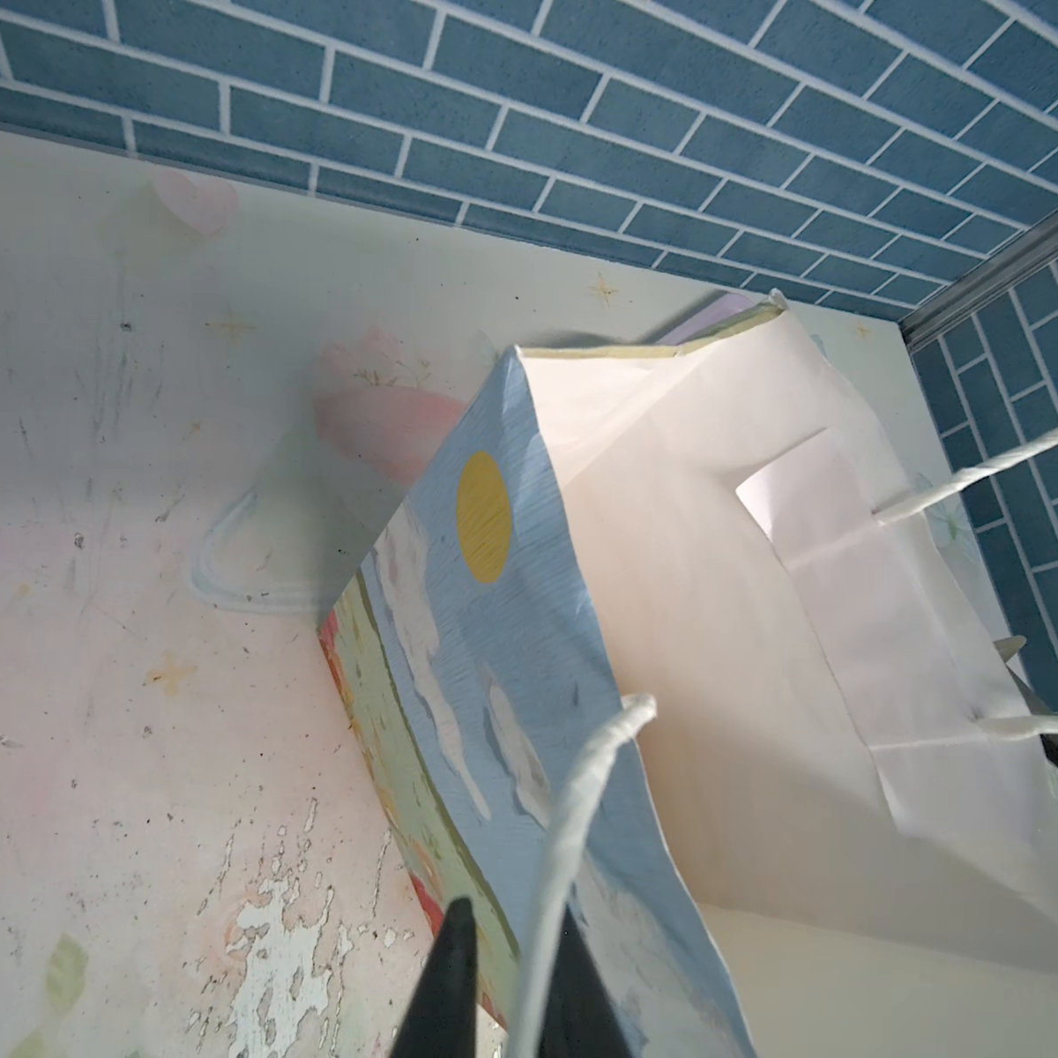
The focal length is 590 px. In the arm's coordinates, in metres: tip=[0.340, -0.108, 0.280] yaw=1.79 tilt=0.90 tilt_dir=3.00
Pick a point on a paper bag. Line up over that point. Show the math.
Paper bag: pixel (733, 596)
Where the gripper would land: (295, 847)
Error right in the picture ~ 0.129 m
Error up in the picture ~ 0.087 m
Picture right, in the arm's axes = (cos(yaw), sin(yaw)) = (cos(1.79), sin(1.79)) = (-0.217, 0.976)
Picture up, in the arm's axes = (-sin(yaw), cos(yaw)) = (-0.976, -0.217)
Move = error right * picture right + error up * picture up = 0.129 * (-0.217, 0.976) + 0.087 * (-0.976, -0.217) = (-0.113, 0.107) m
New position = tip + move = (0.340, -0.108) + (-0.113, 0.107) = (0.227, -0.001) m
Distance to move = sqrt((-0.113)**2 + 0.107**2) = 0.156 m
Lined up to begin with (within 0.02 m)? 0.156 >= 0.02, so no
